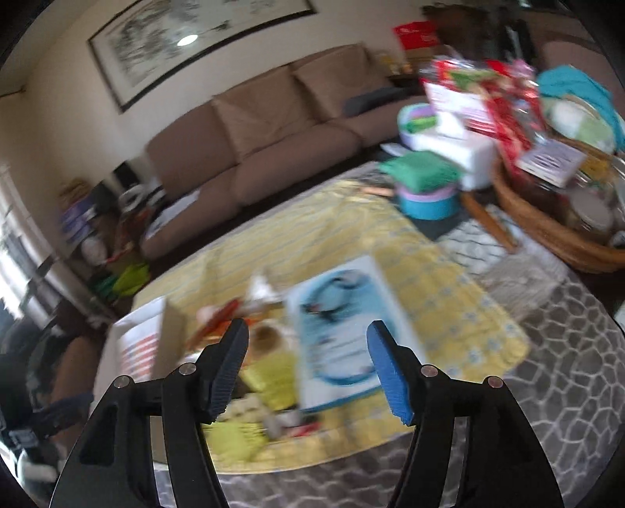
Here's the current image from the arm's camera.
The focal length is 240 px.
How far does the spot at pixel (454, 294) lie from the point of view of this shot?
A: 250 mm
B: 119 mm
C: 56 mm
A: 250 mm
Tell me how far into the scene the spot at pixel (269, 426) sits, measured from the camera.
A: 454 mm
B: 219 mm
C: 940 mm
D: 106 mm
B: 219 mm
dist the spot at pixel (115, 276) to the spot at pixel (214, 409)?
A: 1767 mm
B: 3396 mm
A: 1767 mm
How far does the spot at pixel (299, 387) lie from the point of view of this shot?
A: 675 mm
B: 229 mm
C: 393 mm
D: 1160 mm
B: 229 mm
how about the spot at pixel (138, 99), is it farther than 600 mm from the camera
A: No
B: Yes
B: Yes
